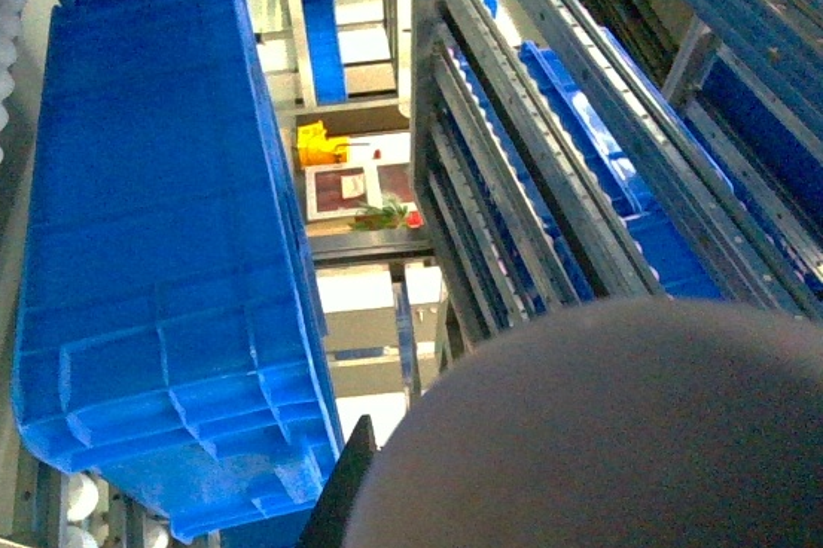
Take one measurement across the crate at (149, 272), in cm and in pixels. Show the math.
Physical size ≈ 45.1 cm
Endpoints: (96, 5), (202, 532)
Size in the image = √((202 - 96)² + (532 - 5)²) = 538 px
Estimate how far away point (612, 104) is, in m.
0.582
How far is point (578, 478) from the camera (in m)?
0.063
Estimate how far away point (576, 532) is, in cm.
6.0
